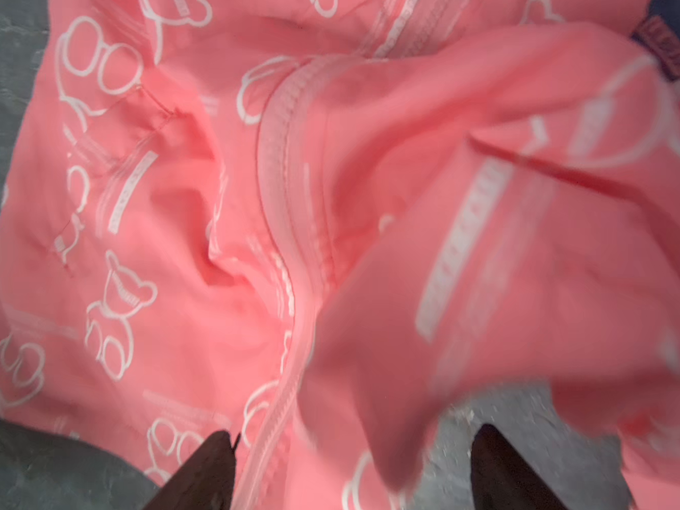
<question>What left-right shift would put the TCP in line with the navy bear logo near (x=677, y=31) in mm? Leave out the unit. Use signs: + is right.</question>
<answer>119</answer>
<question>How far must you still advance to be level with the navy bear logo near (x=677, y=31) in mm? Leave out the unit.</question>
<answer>85</answer>
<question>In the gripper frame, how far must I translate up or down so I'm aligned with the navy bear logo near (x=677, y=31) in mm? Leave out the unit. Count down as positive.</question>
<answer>-103</answer>
